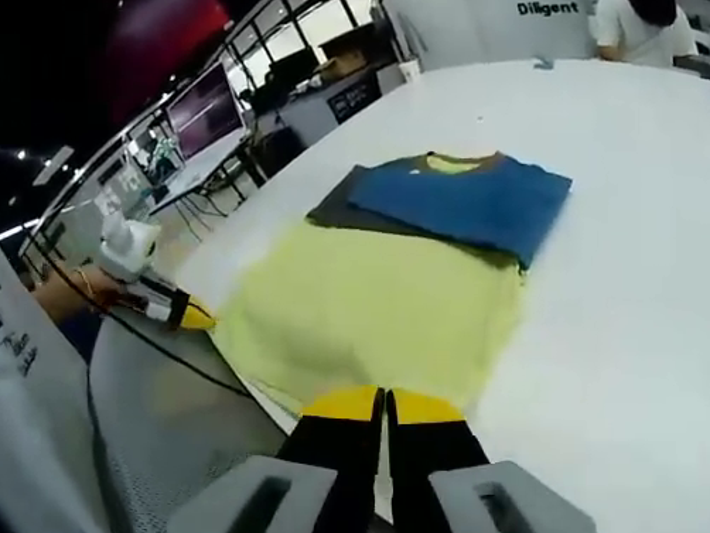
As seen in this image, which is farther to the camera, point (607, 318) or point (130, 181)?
point (130, 181)

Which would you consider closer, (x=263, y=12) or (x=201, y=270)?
(x=201, y=270)

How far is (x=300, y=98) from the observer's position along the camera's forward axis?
2.24 m

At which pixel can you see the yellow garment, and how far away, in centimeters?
(359, 308), 30.1 centimeters

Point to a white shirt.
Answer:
[645,44]

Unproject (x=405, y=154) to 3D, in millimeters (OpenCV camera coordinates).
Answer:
(89, -202, 511)

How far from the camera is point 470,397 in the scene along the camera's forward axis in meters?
0.19

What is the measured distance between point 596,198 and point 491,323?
0.20 m

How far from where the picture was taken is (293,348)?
304 millimetres

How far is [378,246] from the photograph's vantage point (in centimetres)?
35.6

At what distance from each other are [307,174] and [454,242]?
0.45m

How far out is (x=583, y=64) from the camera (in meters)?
0.56

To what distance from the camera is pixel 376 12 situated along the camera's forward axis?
1935 mm

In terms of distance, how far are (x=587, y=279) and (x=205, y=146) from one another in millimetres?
1026

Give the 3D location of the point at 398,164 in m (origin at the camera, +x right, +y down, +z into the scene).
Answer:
(0.071, -0.170, 0.476)

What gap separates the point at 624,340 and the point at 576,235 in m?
0.12

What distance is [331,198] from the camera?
47.9 centimetres

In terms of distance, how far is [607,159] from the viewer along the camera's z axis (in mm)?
280

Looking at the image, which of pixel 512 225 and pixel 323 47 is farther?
pixel 323 47
